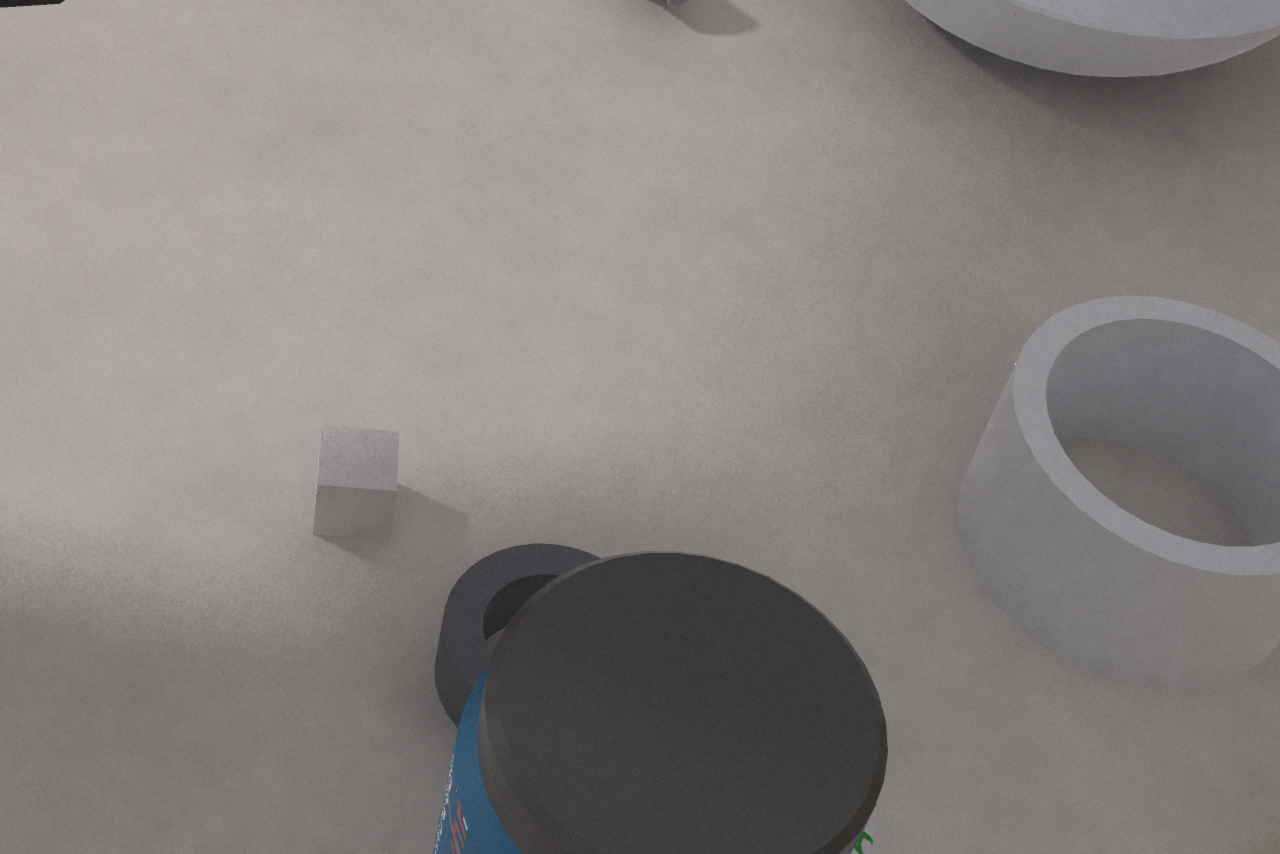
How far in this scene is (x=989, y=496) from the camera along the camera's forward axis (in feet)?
1.704

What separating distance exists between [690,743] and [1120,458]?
0.275m

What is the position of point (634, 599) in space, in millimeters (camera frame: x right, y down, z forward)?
(-1, 29, 345)

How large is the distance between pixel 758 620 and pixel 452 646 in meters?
0.133

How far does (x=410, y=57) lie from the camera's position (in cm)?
63.0

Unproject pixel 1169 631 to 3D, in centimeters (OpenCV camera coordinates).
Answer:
(12.9, 5.0, 49.8)

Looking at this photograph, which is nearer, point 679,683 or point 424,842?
point 679,683

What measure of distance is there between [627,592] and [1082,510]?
0.580 ft

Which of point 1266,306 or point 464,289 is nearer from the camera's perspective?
point 464,289

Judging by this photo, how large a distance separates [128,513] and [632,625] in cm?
19.8

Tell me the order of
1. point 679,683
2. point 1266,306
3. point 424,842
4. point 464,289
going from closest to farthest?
point 679,683
point 424,842
point 464,289
point 1266,306

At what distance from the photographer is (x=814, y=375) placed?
1.866 feet

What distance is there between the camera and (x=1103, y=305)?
1.760ft

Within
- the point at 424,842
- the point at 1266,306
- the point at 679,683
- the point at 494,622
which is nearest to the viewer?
the point at 679,683

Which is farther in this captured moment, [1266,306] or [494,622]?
[1266,306]

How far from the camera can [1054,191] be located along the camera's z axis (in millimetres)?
642

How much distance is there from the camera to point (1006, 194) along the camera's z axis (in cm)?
63.7

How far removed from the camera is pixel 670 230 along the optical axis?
598 mm

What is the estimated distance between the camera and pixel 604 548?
0.514m

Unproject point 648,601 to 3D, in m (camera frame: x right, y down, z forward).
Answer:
(0.001, 0.030, 0.345)

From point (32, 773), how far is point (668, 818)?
0.187 m

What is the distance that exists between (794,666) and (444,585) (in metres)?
0.173

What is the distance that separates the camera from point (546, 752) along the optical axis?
12.67 inches
